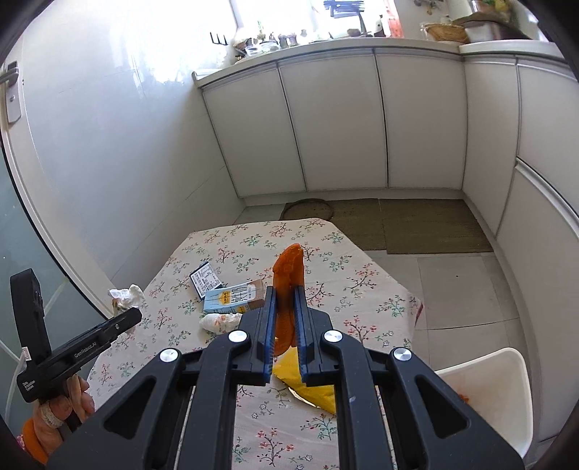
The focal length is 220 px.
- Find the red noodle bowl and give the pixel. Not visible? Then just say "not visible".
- not visible
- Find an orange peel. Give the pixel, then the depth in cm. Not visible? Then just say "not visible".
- [288, 278], 11.1 cm
